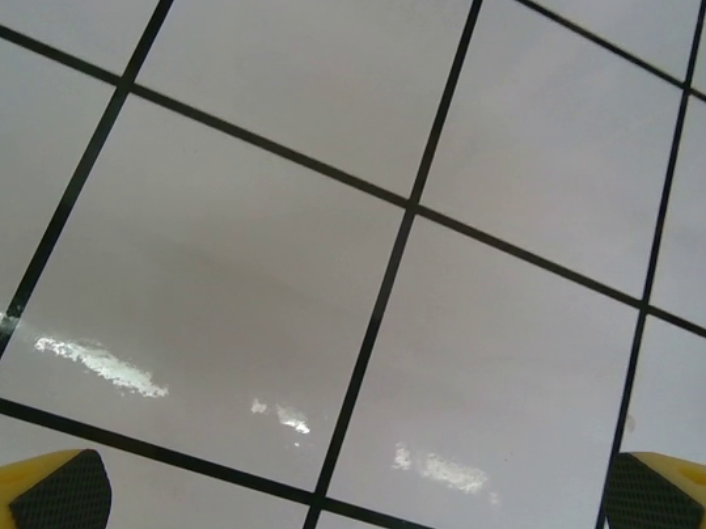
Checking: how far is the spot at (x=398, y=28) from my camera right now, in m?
0.191
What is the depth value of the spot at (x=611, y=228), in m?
0.199
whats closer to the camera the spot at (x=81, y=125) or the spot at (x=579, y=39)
spot at (x=81, y=125)
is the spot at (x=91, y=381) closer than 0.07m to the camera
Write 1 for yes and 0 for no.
0
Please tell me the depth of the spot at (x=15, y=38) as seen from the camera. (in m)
0.156
